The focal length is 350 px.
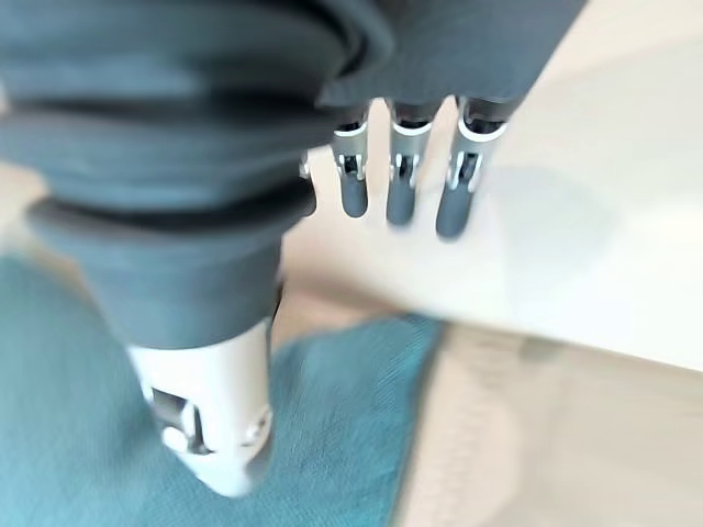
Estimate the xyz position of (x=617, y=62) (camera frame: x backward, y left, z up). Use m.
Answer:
(-0.160, -0.132, 0.102)

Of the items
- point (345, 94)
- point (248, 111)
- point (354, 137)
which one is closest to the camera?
point (248, 111)

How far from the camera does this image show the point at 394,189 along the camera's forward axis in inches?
7.42

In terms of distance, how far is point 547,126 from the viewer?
0.600 feet

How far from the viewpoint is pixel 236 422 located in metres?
0.098

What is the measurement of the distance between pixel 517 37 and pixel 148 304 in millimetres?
84

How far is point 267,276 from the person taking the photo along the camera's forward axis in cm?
6.5

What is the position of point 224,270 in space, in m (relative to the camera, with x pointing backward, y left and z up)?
(-0.055, 0.018, 0.002)

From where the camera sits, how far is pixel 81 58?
4.5 cm

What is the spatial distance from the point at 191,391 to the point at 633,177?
21.5cm

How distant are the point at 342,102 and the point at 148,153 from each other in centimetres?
4.9

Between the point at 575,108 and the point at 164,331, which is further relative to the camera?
the point at 575,108

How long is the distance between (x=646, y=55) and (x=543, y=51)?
138mm

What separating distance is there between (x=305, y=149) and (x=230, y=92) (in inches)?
0.77

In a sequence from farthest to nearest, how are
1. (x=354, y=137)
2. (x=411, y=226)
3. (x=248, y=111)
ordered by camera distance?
(x=411, y=226), (x=354, y=137), (x=248, y=111)

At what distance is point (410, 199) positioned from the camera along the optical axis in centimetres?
19.7

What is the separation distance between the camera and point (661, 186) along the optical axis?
0.165 meters

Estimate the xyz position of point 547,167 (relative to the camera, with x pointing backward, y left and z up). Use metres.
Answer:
(-0.189, -0.115, 0.062)

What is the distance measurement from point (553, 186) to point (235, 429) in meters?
0.197

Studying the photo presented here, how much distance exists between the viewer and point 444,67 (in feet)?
0.250

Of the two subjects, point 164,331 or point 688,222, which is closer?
point 164,331

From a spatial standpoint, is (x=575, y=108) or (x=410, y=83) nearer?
(x=410, y=83)

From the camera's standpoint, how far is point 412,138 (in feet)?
0.502
